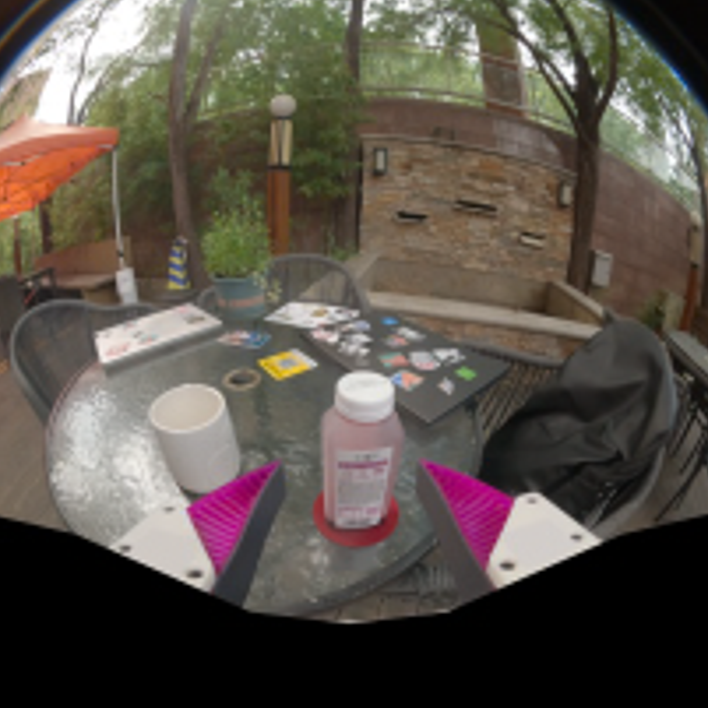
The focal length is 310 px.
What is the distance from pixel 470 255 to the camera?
3183 mm

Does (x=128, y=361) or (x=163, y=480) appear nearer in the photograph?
(x=163, y=480)

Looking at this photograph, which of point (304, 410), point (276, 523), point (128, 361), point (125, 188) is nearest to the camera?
point (276, 523)

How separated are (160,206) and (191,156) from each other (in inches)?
26.81

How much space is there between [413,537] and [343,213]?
3.441m

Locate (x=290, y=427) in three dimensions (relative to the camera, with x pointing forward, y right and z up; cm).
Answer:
(41.4, -8.8, -10.3)

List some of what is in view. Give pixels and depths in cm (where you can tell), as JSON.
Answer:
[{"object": "small clear bottle", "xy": [364, 456]}, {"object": "orange umbrella", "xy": [26, 181]}, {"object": "white cup", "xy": [195, 435], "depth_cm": 26.0}, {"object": "round glass table", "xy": [280, 431]}, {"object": "stone wall", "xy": [466, 206], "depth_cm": 295.2}]

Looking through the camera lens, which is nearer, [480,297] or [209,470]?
[209,470]

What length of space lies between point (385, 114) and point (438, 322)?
8.994 ft

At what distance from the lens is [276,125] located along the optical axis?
205.5cm

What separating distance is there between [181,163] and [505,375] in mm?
3535

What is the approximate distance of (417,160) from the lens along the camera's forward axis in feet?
9.292

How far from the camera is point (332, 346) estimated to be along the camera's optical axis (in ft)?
1.948

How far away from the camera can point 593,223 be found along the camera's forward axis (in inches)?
102.51

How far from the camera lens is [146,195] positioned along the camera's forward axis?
2.651 m

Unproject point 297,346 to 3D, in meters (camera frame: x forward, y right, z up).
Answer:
(0.633, -0.117, 0.014)

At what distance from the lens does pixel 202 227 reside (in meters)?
2.908

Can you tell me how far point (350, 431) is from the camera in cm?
20.7
